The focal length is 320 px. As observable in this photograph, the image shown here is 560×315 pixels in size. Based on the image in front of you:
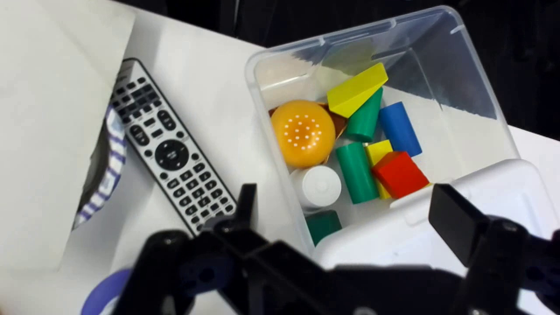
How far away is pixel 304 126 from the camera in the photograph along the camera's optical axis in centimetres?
30.9

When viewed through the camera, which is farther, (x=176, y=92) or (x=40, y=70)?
(x=176, y=92)

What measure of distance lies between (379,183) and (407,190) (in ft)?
0.10

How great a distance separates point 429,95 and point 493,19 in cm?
121.9

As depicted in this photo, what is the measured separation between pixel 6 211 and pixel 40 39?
5.48 inches

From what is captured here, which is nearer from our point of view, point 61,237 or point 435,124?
point 61,237

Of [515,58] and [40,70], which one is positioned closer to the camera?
[40,70]

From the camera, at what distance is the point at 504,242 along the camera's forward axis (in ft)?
0.33

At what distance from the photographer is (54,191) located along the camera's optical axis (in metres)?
0.25

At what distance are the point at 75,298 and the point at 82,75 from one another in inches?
7.51

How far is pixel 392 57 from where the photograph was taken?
330 millimetres

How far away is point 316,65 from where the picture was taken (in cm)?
28.0

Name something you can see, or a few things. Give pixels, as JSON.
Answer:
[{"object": "clear tub", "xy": [455, 88]}]

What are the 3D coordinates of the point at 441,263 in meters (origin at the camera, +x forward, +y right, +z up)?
(0.237, 0.117, -0.077)

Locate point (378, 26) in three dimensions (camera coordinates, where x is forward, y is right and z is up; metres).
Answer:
(0.263, 0.078, 0.108)

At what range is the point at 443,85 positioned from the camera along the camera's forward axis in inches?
12.40

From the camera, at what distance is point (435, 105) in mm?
334

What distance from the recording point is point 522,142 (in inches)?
15.96
